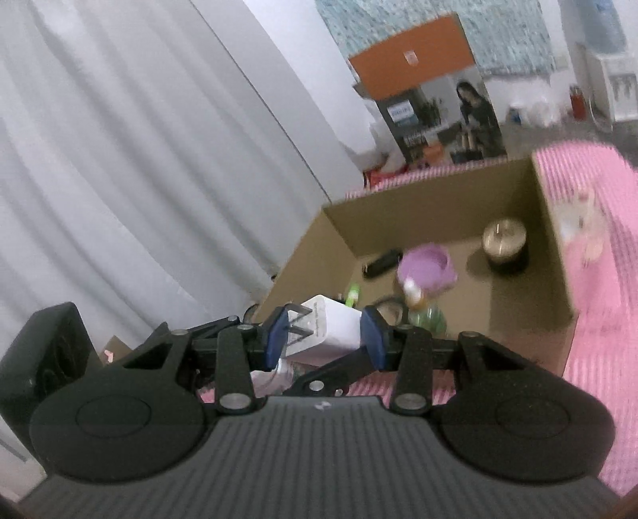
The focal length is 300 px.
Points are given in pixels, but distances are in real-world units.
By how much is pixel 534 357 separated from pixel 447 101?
3.514ft

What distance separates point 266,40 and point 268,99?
1.104 ft

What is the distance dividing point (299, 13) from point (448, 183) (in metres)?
1.624

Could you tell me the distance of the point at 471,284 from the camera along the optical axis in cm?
32.5

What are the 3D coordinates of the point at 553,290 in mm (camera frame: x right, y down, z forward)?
(243, 45, 240)

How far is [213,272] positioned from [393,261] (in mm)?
1029

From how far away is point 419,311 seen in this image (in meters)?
0.259

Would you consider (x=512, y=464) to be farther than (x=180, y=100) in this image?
No

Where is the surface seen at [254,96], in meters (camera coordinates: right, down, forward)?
(-0.366, -0.808, 1.413)

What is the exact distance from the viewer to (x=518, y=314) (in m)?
0.257

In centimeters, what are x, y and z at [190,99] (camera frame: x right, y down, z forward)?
(-60.5, -68.2, 114.5)

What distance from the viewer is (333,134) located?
1.433 meters

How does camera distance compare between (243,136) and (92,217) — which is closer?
(92,217)

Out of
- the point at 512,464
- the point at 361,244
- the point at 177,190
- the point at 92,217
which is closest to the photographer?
the point at 512,464

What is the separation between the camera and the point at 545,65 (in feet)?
3.360

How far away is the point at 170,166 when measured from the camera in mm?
1095

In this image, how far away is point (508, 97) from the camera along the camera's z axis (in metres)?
1.280

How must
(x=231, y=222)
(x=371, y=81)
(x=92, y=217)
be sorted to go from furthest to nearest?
(x=231, y=222) → (x=371, y=81) → (x=92, y=217)

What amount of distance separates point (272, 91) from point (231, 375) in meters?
1.581

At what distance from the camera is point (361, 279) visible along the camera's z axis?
44.5cm

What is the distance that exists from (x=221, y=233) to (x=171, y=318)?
0.436 meters

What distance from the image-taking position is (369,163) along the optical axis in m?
1.627

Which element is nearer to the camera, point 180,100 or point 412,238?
point 412,238
